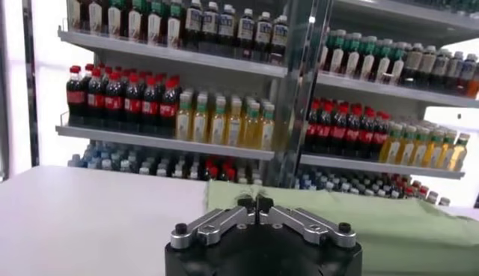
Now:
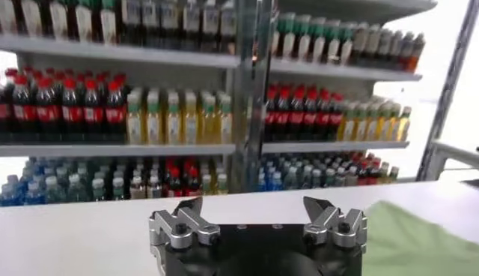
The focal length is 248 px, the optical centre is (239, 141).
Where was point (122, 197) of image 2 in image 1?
hidden
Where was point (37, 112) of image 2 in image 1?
[104, 100]
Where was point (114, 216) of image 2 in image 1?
[164, 188]
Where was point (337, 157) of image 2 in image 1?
[378, 179]
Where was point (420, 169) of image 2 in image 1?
[475, 204]
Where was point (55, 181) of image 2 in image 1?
[109, 163]
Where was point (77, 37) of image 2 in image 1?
[146, 40]
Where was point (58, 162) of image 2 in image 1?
[113, 149]
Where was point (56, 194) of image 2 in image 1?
hidden
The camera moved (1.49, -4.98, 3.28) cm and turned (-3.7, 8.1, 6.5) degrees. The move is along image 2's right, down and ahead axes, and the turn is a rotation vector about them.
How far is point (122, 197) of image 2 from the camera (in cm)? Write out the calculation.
In image 1: hidden, so can't triangulate
Estimated depth ≈ 100.5 cm
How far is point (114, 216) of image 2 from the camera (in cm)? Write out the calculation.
In image 1: (164, 188)
Lens distortion: small
With the camera's turn undone = (164, 188) rotated by (3.7, -8.1, -6.5) degrees = (130, 184)
Disparity in y = 184 - 216 = -32 px
Pixels from centre = 184 - 141 = 43 px
Depth = (focal length * move down - pixels from centre * move ahead) / disparity = (248 * (-4.98) - 43 * 3.28) / (-32) = (-1235.04 - 141.04) / (-32) = -1376.08 / (-32) = 43.0 cm
